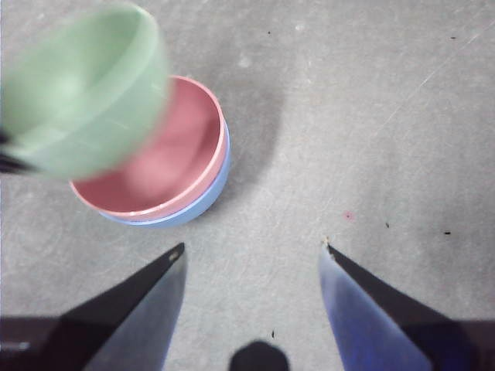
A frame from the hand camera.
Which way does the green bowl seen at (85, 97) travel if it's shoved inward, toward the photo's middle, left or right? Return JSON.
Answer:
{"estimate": "right"}
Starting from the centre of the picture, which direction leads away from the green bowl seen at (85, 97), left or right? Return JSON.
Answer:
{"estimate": "right"}
